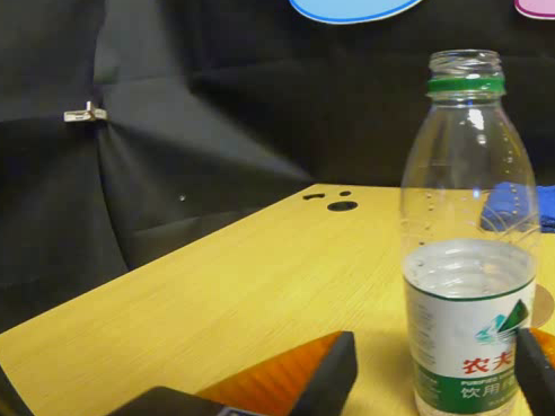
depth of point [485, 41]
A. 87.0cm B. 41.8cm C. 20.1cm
B.

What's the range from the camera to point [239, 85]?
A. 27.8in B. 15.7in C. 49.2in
A.

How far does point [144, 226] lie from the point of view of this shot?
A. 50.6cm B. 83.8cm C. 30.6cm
B.

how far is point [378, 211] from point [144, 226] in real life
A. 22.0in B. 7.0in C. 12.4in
A.

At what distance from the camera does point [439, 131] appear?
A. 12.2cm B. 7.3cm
A.

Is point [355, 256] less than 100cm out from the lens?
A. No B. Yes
B.

